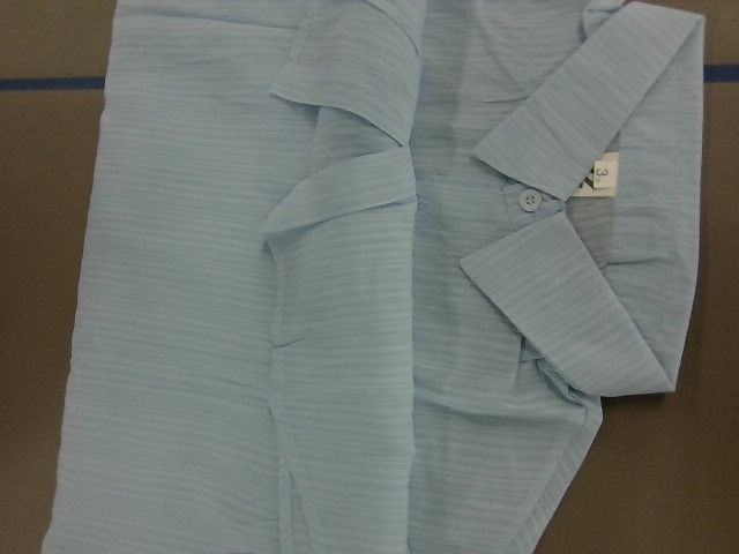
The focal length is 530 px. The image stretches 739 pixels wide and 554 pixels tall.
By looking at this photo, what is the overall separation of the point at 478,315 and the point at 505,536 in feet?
0.388

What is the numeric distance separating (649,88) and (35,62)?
44.3 centimetres

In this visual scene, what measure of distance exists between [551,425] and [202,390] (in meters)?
0.213

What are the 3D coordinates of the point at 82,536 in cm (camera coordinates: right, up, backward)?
(-19.1, -17.3, -35.3)

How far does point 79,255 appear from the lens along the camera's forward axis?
0.387 meters

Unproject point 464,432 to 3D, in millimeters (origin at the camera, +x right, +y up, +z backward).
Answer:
(52, -87, -297)

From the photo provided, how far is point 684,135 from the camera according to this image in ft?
0.928

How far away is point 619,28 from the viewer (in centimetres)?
29.4

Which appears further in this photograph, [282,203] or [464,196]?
[282,203]

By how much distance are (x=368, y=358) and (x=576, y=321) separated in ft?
0.381

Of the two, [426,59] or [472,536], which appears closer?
[472,536]

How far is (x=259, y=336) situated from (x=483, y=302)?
14.1cm

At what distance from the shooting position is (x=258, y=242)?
1.142 feet

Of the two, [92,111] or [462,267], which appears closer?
[462,267]

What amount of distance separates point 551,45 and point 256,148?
0.630 ft

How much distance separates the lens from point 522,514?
0.283 metres

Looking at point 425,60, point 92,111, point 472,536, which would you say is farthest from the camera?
point 92,111

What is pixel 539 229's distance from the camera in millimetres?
298

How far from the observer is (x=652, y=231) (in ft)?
0.921

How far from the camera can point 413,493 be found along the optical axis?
0.301m

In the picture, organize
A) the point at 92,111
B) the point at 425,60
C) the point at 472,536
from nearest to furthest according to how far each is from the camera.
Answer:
the point at 472,536
the point at 425,60
the point at 92,111

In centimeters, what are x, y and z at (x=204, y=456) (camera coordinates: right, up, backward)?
(-10.5, -11.4, -33.7)

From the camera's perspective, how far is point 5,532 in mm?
376
